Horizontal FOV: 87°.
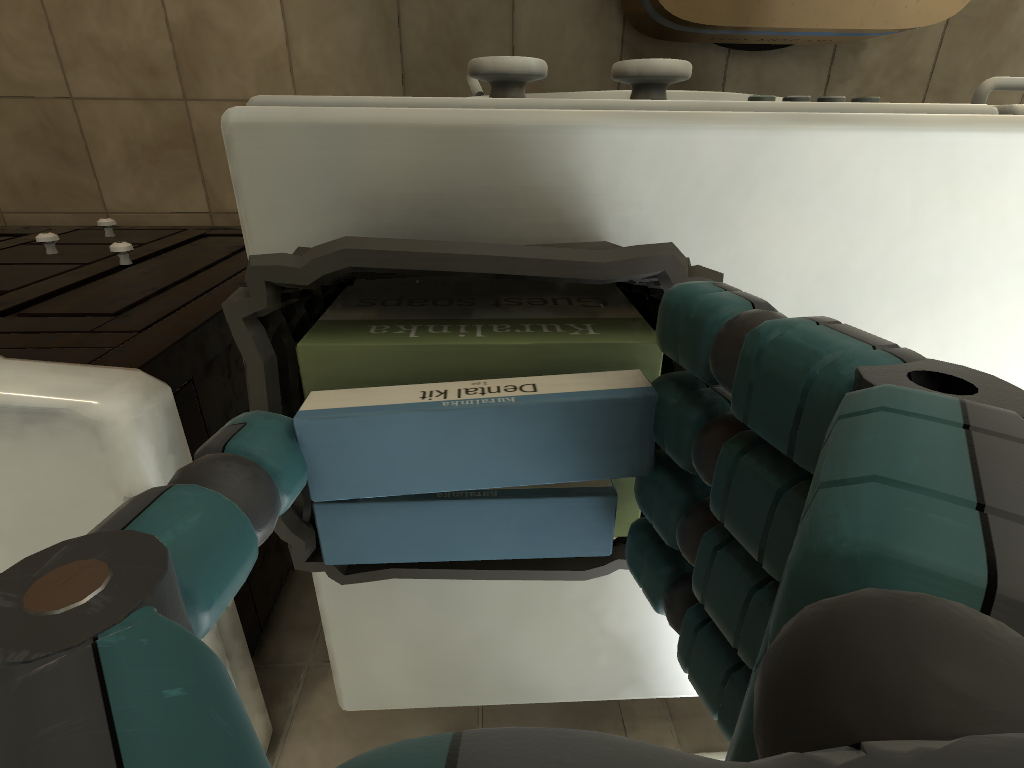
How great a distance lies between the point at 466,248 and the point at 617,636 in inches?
14.04

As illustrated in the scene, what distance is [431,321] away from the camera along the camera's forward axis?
20.7 cm

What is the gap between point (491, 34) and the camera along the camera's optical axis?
93.7cm

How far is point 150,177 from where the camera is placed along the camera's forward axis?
3.312 feet

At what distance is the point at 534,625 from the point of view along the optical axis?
413mm

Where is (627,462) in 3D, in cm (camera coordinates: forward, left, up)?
(16.9, -3.6, -2.5)

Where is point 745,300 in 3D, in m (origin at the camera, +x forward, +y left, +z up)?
(0.135, -0.059, 0.021)

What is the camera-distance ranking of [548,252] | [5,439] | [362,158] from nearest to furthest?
[548,252], [362,158], [5,439]

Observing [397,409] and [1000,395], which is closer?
[1000,395]

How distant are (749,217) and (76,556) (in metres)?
0.305

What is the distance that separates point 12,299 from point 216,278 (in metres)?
0.200

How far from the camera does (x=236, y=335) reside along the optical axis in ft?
0.622

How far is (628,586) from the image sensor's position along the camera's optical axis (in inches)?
15.73

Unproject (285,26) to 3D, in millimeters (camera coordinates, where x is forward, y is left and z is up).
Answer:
(919, 388, 612)

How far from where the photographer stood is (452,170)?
26.9cm

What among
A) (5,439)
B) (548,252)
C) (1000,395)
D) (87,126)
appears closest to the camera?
(1000,395)

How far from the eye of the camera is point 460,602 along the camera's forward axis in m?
0.398

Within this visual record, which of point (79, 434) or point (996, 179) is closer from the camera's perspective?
point (996, 179)

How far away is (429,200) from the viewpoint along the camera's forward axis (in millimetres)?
275

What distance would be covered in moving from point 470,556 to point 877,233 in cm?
27.6

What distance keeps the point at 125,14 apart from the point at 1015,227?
1.228 m

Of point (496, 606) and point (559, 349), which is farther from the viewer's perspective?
point (496, 606)

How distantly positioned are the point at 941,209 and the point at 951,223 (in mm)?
11
